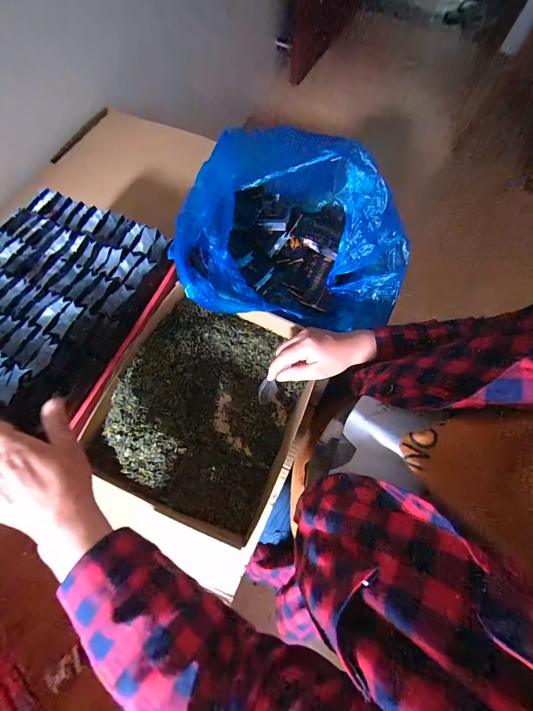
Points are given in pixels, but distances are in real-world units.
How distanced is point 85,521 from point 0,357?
0.272 m

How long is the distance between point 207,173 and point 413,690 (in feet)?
1.853

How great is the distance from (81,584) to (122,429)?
0.633 ft

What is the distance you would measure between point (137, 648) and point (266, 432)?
29.6 cm

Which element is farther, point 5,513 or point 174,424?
point 174,424

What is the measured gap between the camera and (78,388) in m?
0.401

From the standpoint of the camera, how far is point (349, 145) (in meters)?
0.393

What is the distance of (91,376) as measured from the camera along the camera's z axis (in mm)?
412

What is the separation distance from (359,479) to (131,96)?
3.163 ft

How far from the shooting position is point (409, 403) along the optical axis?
0.916 ft

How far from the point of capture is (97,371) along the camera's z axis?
417 millimetres

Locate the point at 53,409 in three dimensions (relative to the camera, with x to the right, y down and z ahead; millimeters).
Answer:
(-231, 59, 313)

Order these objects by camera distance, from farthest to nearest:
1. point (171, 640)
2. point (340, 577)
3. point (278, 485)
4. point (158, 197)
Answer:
point (158, 197) > point (278, 485) > point (171, 640) > point (340, 577)

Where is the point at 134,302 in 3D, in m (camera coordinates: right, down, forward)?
(-0.200, -0.080, 0.436)

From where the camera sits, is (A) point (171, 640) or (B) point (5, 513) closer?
(A) point (171, 640)

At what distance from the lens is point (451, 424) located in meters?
0.223

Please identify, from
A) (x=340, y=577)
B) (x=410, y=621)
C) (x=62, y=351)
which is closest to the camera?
(x=410, y=621)

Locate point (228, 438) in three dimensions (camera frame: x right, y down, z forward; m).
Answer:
(-0.064, 0.138, 0.482)

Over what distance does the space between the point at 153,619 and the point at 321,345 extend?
13.15 inches

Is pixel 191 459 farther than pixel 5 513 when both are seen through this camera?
Yes

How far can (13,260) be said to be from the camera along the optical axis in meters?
0.446

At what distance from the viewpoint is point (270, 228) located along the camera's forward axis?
56.2 centimetres

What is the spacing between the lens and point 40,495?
0.278 metres
